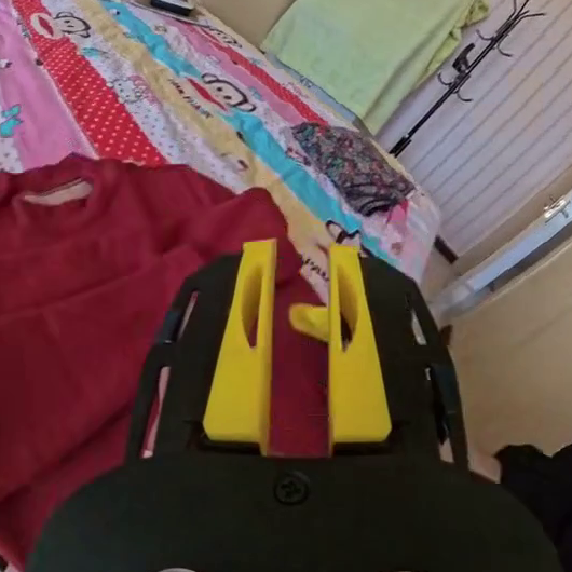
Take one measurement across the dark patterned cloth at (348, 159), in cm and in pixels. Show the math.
Physical span ≈ 36.8 cm
Opposite edges: (314, 123), (392, 206)
Span in the image = √((392 − 314)² + (206 − 123)²) = 114 px
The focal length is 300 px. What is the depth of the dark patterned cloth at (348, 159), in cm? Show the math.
Depth = focal length × physical span ÷ span in the image = 300 × 36.8 ÷ 114 = 96.8 cm
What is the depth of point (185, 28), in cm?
109.5
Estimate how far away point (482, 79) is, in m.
2.169
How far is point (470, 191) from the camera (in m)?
2.750
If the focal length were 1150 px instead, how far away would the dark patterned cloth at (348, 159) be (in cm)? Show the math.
Depth = focal length × physical span ÷ span in the image = 1150 × 36.8 ÷ 114 = 371.2 cm
